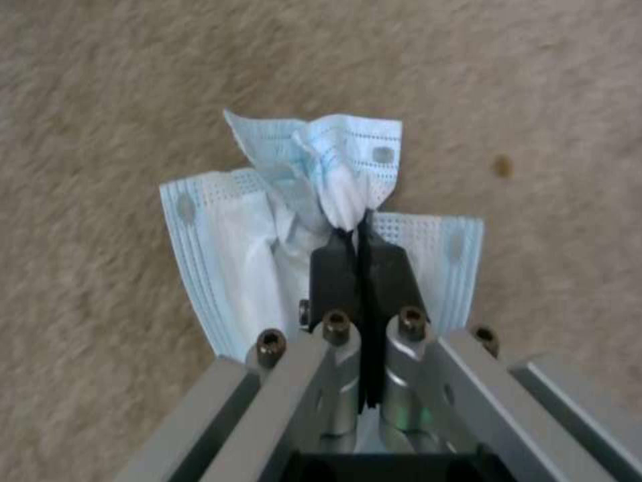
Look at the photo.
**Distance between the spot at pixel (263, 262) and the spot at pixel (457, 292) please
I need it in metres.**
0.084 m

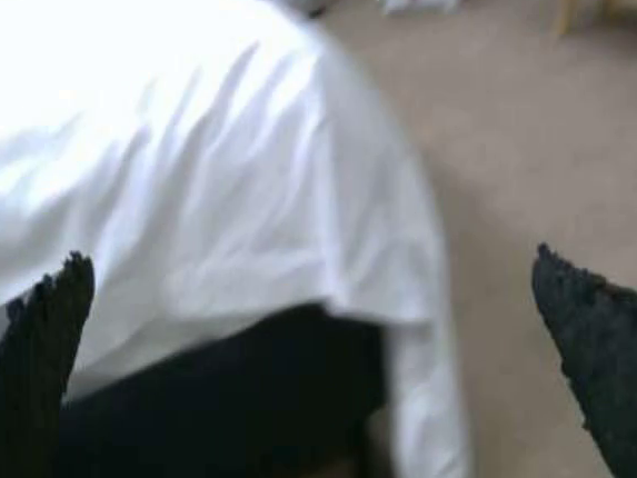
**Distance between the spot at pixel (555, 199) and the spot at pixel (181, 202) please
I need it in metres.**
1.030 m

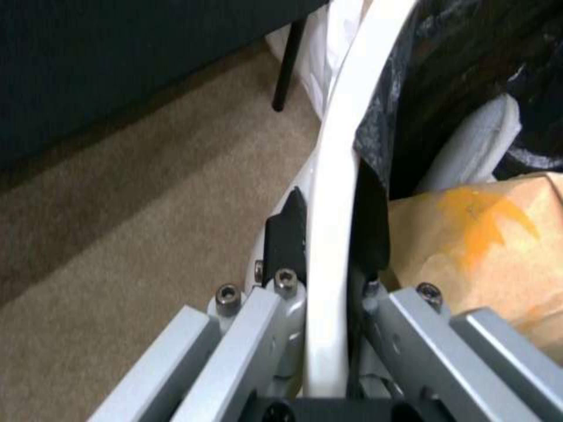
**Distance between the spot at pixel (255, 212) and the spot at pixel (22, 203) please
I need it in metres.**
0.362 m

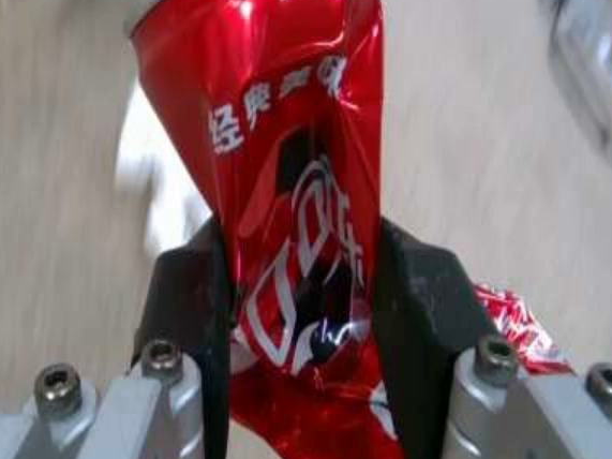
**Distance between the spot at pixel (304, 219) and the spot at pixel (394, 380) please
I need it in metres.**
0.032 m

